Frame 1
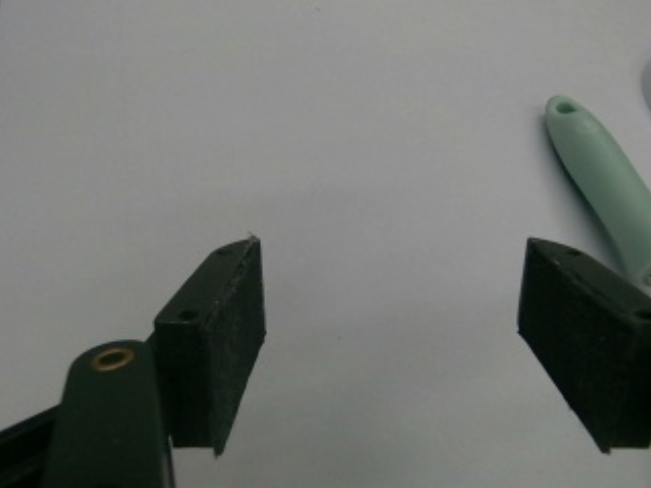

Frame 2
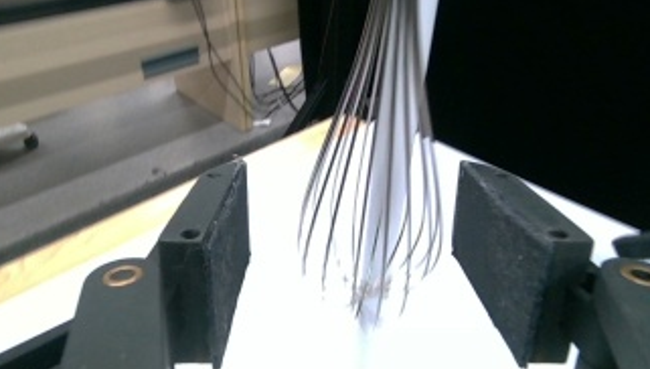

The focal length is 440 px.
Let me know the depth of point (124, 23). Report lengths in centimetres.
It's about 127.5 cm away.

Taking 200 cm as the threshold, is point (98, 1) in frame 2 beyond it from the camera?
No

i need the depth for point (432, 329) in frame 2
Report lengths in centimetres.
Roughly 36.0 cm.

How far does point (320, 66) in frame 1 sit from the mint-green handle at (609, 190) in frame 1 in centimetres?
Estimated: 17.0 cm.

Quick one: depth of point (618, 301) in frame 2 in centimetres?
Maybe 6.2 cm.

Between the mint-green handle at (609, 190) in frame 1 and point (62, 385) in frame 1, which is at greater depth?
My answer is the mint-green handle at (609, 190) in frame 1.

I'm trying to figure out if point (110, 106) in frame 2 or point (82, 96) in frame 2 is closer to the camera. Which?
Point (82, 96) in frame 2 is the nearer one.

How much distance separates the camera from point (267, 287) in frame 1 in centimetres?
Estimated at 17.0 cm.

